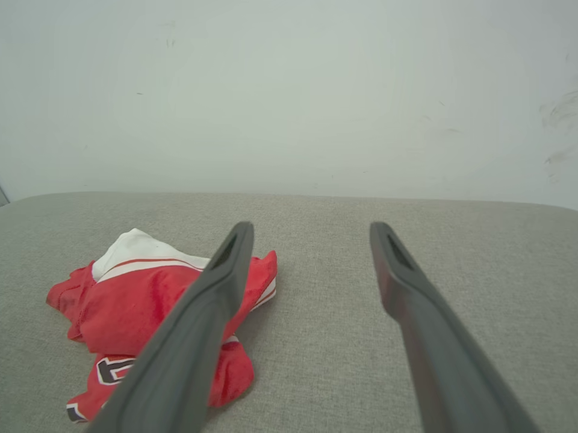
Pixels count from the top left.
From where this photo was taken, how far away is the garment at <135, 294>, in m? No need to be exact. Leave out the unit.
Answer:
0.23
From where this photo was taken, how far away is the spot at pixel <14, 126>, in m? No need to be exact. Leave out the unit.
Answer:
0.77
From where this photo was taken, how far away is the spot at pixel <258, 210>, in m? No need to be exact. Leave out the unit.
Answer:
0.46
